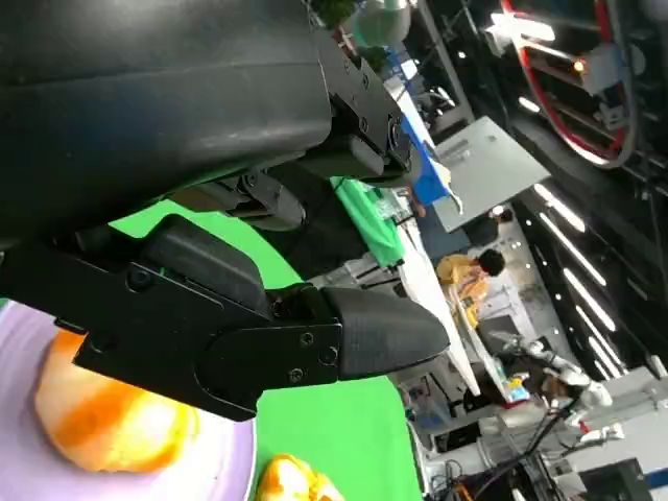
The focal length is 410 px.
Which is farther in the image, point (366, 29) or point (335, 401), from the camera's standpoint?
point (366, 29)

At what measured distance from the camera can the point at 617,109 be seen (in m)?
4.473

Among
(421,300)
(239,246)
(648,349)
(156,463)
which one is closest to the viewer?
(156,463)

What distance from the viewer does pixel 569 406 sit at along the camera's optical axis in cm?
230.0

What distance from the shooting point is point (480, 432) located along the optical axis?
8.507ft

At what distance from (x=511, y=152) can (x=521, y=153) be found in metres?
0.034

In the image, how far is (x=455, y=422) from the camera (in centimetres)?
303.6

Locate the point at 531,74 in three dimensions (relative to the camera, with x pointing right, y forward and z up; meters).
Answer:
(2.491, 5.283, 2.311)

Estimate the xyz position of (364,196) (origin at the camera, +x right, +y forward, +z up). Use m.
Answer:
(0.059, 0.974, 0.131)

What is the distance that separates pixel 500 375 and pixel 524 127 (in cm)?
409.9

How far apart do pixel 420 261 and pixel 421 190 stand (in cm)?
53.2

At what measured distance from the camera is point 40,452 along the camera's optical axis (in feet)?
0.673

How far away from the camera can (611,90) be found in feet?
14.458

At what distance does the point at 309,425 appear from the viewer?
1.458ft

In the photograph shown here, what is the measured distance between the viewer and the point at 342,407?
1.758 feet

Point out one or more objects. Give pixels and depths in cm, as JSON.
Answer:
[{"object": "plate", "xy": [224, 463], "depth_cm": 30.2}]

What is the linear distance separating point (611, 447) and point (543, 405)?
0.501 metres

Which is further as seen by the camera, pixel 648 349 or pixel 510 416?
pixel 648 349
